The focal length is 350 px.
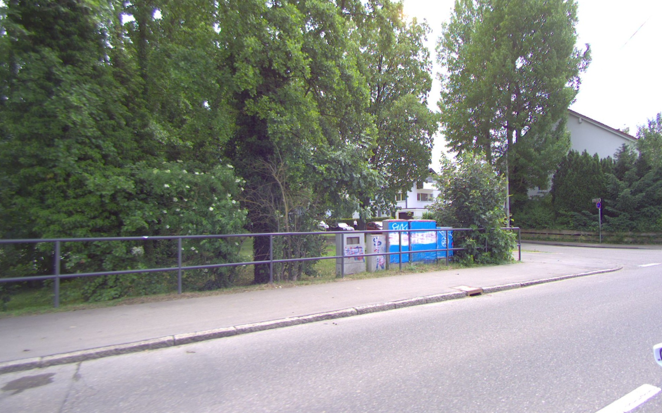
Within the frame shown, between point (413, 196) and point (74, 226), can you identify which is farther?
point (413, 196)

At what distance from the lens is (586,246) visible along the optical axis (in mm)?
18212

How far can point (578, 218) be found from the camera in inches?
932

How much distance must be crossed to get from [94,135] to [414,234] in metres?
8.53

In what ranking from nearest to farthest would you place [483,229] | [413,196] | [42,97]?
[42,97], [483,229], [413,196]

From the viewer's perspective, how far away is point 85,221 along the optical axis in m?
6.96

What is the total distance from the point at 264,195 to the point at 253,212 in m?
0.67

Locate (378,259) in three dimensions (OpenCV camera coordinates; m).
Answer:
(1.39, 1.50, 10.04)

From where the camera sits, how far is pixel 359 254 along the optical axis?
9676 millimetres

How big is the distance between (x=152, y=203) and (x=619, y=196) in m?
26.4

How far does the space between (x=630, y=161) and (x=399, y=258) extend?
22.4 m

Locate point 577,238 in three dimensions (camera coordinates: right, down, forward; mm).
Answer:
(16631, 2099, 23043)

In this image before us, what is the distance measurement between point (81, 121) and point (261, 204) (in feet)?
14.5

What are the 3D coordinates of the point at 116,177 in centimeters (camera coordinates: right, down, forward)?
(-410, -54, 667)

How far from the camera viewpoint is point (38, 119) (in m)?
6.50

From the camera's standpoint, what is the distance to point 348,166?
9695mm

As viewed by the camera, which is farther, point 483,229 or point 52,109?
point 483,229

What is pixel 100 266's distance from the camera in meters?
7.46

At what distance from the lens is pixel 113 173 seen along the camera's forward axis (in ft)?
22.3

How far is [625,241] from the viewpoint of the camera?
20633 millimetres

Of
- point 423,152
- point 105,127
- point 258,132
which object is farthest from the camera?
point 423,152

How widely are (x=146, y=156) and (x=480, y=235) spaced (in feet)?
33.9
